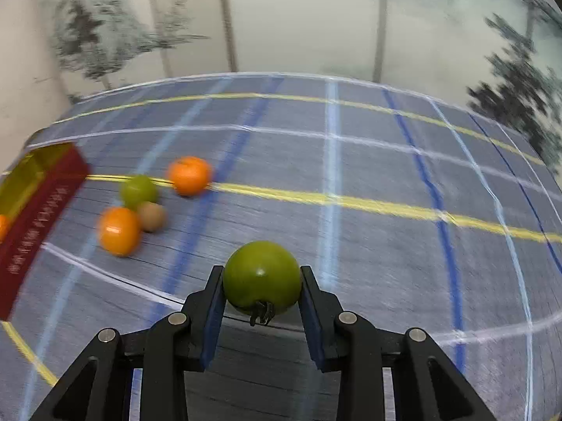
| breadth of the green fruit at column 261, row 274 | 35 millimetres |
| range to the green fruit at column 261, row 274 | 97 millimetres |
